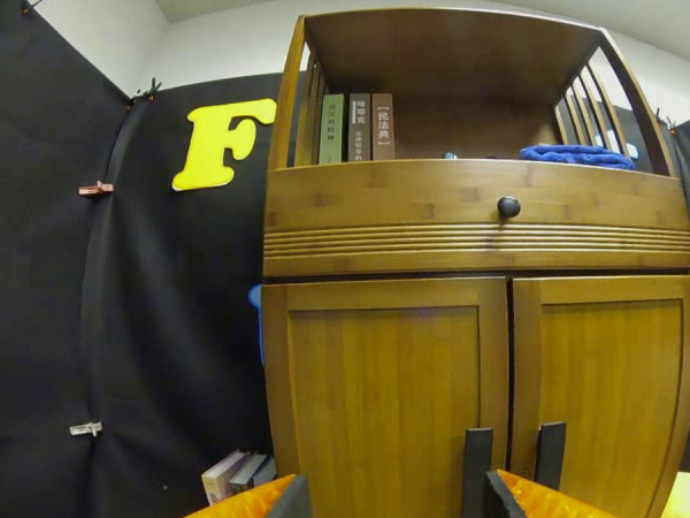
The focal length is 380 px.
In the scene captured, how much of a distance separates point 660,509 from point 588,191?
22.49 inches

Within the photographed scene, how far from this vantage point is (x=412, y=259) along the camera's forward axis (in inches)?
16.11

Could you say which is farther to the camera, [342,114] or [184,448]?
[184,448]

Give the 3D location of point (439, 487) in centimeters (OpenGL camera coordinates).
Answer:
(10.8, -31.1, -35.3)

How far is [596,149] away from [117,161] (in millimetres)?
1254

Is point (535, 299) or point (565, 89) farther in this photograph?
point (565, 89)

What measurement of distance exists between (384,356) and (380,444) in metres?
0.123

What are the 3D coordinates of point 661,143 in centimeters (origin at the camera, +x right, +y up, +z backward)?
(48.1, 23.6, -39.5)

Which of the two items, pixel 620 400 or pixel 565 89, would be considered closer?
pixel 620 400

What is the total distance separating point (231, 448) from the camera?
819 millimetres

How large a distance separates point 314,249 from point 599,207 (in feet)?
1.193

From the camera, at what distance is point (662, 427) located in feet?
1.005

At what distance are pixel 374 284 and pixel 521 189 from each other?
0.225 meters

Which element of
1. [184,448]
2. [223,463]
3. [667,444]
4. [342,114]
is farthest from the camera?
[184,448]

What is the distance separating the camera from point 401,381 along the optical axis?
38.6 cm

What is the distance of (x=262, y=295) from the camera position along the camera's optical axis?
42.2 cm

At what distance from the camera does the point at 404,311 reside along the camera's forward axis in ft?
1.311

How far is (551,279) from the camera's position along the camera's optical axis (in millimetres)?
376

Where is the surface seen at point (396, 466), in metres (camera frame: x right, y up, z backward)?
(0.054, -0.277, -0.368)

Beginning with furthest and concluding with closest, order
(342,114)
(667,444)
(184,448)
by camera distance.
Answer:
(184,448) > (342,114) > (667,444)

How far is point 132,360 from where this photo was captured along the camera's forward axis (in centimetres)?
86.5

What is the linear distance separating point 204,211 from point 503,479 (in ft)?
3.252

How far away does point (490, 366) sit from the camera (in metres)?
0.371
